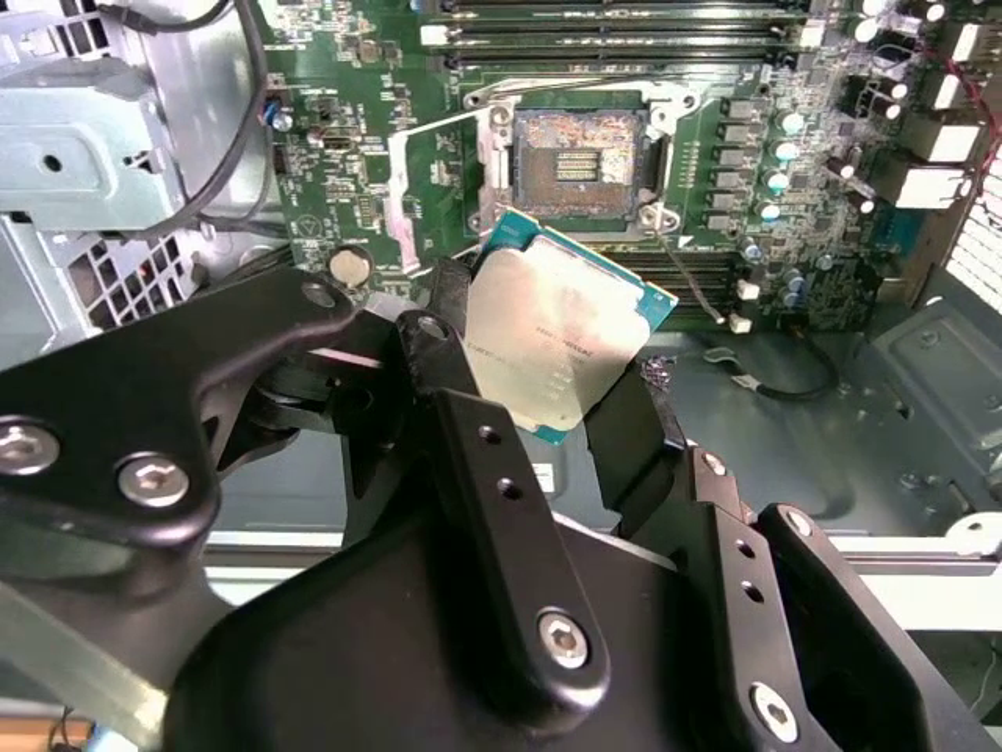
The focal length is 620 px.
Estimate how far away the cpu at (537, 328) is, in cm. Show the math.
Real size ≈ 4.2 cm
Edge pixels: (468, 290), (620, 374)
Size in pixels = √((620 - 468)² + (374 - 290)²) = 174 px
Depth = focal length × real size / size in pixels = 620 × 4.2 / 174 = 15.0 cm
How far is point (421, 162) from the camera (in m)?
0.289
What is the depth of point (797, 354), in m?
0.321
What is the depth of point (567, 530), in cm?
8.8
